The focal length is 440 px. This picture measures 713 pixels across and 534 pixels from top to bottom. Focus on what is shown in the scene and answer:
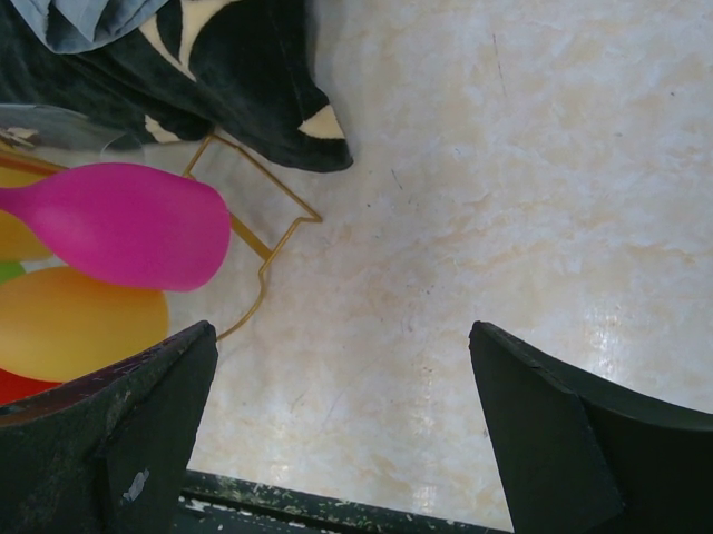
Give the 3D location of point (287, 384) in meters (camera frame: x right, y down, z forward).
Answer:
(-0.075, 0.124, 0.476)

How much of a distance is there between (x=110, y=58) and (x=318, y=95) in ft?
0.659

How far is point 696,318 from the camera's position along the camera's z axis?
35.4cm

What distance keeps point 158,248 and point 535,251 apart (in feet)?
1.032

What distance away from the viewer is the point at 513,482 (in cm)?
11.3

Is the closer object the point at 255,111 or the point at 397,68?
the point at 255,111

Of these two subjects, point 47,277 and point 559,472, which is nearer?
point 559,472

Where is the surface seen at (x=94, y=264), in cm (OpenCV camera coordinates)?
(-15.0, -0.4, 24.7)

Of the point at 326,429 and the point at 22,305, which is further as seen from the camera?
the point at 326,429

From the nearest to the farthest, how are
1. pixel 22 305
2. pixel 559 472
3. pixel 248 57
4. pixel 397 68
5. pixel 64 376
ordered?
pixel 559 472, pixel 22 305, pixel 64 376, pixel 248 57, pixel 397 68

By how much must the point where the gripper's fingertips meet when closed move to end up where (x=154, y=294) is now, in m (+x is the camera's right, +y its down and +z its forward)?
(-0.140, -0.003, 0.160)

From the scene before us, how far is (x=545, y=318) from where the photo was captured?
393 mm

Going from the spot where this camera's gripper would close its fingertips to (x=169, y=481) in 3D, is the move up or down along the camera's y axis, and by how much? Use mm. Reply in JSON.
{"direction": "down", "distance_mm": 33}

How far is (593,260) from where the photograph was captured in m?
0.382

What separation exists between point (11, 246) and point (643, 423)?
368 mm

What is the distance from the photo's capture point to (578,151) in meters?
0.391

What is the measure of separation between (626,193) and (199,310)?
461 millimetres

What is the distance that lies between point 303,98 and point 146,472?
1.274 feet

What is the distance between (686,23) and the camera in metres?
0.370

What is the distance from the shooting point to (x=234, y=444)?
0.494 metres

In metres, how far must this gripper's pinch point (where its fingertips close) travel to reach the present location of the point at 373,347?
0.303

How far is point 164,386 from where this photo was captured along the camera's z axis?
0.106m

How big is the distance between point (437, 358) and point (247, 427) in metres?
0.230

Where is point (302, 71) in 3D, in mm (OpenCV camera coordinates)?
(-53, -195, 426)

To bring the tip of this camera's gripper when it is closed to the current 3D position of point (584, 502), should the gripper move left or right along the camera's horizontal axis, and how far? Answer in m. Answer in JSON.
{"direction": "right", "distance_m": 0.045}

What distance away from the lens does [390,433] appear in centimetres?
43.4

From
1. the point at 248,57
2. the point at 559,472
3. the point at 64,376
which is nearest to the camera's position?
the point at 559,472
